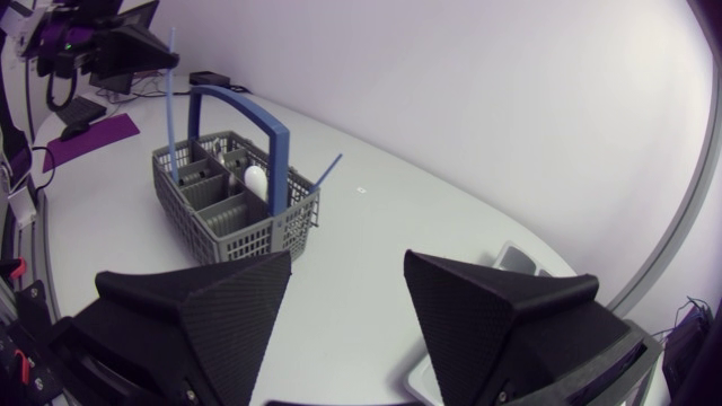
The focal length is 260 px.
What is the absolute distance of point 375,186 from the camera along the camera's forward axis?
1.969 ft

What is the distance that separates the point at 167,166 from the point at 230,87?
85.9 centimetres

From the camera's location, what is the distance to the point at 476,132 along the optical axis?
648 millimetres

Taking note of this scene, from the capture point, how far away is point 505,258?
0.43 meters

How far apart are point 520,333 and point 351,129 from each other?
33.43 inches

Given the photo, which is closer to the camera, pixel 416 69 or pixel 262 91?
pixel 416 69

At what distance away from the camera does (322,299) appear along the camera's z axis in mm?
315

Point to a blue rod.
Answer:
(169, 78)

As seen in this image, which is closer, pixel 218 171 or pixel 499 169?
pixel 218 171

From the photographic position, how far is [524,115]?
1.831 feet

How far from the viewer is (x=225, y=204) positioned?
261 millimetres

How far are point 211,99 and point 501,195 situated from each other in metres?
1.10

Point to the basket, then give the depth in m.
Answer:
(226, 209), 0.264 m

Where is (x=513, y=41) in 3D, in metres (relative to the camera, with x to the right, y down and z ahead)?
(0.433, -0.396, 0.494)

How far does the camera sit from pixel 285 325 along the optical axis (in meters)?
0.27

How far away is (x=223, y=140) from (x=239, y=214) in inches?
7.14

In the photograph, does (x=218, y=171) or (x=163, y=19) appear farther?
(x=163, y=19)

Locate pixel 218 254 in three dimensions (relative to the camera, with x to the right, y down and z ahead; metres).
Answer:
(-0.126, 0.061, 0.215)

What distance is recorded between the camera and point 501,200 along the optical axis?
2.192 ft
